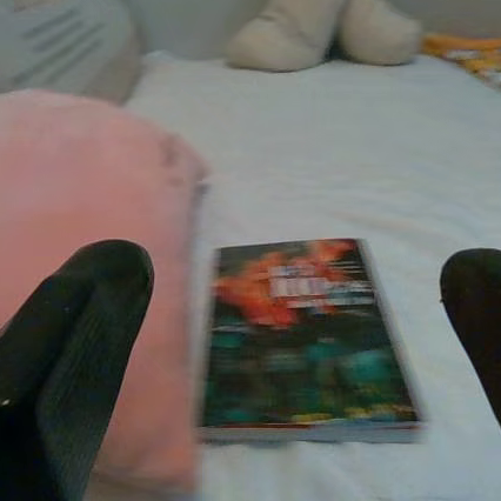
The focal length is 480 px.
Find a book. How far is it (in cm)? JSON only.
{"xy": [304, 366], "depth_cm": 35.2}
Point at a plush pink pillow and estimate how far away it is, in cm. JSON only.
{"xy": [32, 176], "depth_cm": 33.9}
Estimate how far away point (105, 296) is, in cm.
7.9
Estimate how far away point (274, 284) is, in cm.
43.0
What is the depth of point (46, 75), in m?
0.654
